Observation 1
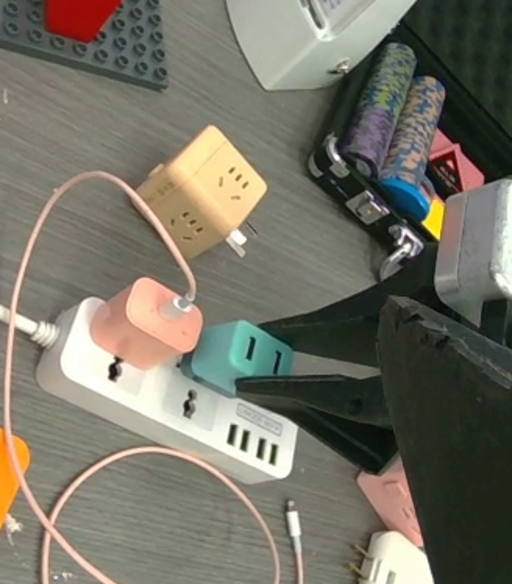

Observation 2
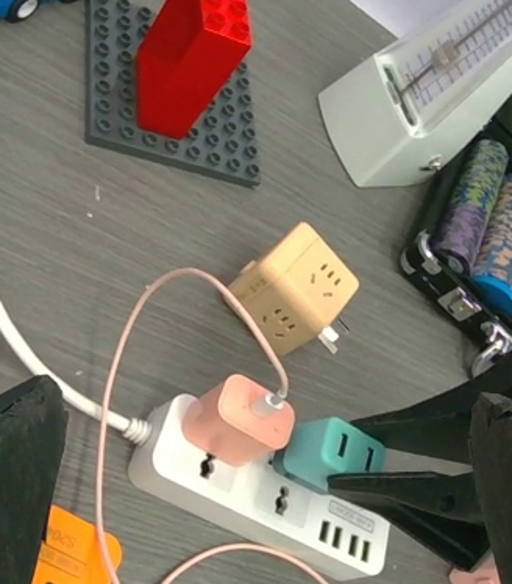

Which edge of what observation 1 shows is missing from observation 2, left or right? right
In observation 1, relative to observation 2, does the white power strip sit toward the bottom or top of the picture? top
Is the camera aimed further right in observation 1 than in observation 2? yes
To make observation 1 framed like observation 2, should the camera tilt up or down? up
